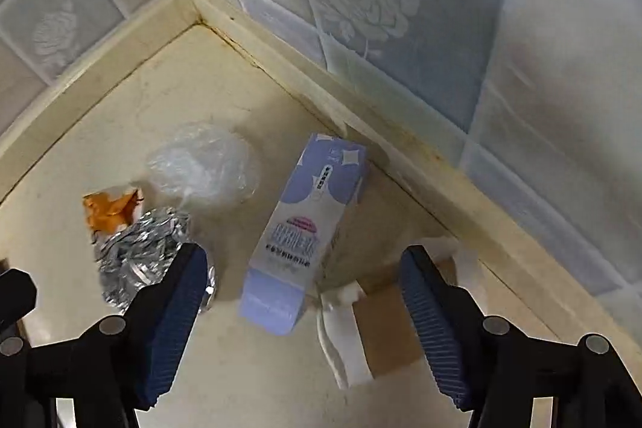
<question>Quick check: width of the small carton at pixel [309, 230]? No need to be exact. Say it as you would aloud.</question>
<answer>four centimetres</answer>
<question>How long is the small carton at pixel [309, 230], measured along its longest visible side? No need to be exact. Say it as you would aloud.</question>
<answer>eleven centimetres</answer>
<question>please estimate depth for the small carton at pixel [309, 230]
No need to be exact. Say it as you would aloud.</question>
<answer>nineteen centimetres</answer>
